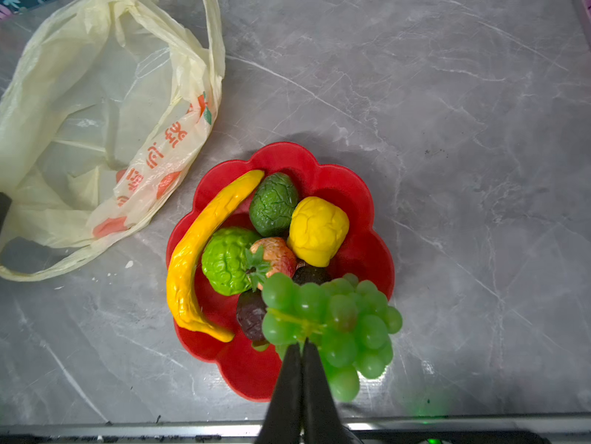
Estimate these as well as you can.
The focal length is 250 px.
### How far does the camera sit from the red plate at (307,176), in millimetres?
about 292 mm

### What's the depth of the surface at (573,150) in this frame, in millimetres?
about 266 mm

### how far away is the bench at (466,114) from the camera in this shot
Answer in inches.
about 11.6 in

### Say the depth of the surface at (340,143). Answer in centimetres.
about 32.4 cm

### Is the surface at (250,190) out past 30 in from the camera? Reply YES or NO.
NO

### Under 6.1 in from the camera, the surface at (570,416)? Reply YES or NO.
NO

